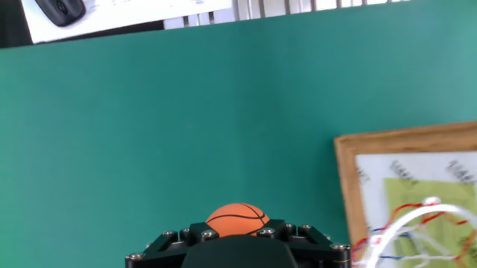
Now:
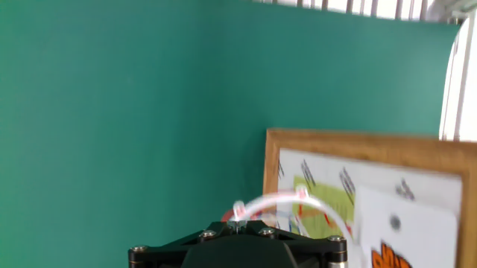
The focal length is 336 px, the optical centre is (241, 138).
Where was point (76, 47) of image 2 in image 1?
[125, 102]
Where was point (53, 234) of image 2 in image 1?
out of view
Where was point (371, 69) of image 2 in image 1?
[424, 53]
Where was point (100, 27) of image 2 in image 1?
[145, 77]
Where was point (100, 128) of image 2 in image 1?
[168, 176]
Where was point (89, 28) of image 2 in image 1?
[134, 80]
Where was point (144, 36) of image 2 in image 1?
[191, 75]
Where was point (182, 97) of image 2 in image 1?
[241, 126]
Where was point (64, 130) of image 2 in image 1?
[132, 187]
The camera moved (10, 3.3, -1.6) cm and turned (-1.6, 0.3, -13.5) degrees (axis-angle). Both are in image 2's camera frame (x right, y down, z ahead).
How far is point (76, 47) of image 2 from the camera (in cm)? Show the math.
Same point in image 1: (125, 102)
Lens distortion: small
Without the rotation = (125, 102) rotated by (1.6, -0.3, 13.5) degrees = (135, 66)
Disparity in x = 135 - 76 = 59 px
Pixels from centre = 135 - 241 = -106 px
Depth = (focal length * move right - pixels from centre * move ahead) / disparity = (336 * 10 - (-106) * (-1.6)) / 59 = (3360 - 169.6) / 59 = 3190.4 / 59 = 54.1 cm
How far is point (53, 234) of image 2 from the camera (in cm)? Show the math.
Same point in image 1: out of view, so can't triangulate
Depth by eye ≈ 55.9 cm
